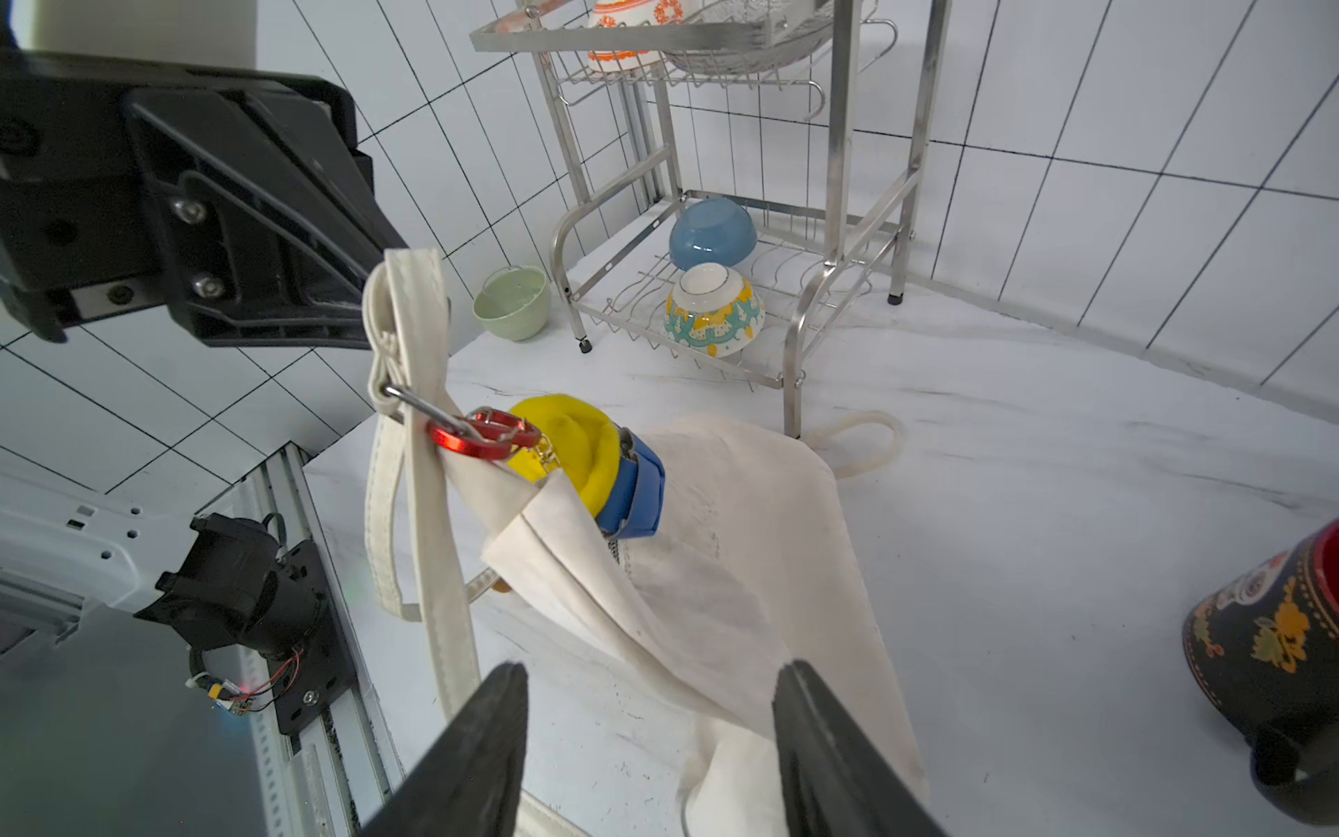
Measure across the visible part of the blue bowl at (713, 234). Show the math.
Actual span ≈ 10.5 cm
Opposite edges: (670, 237), (754, 228)
Span in the image = √((754 − 670)² + (237 − 228)²) = 84 px
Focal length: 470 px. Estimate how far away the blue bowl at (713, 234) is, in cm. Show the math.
Distance = focal length × actual span ÷ span in the image = 470 × 10.5 ÷ 84 = 58.8 cm
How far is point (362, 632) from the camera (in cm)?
46.6
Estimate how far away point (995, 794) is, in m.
0.288
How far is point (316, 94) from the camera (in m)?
0.143
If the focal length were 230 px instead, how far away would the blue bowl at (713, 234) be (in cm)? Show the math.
Distance = focal length × actual span ÷ span in the image = 230 × 10.5 ÷ 84 = 28.8 cm
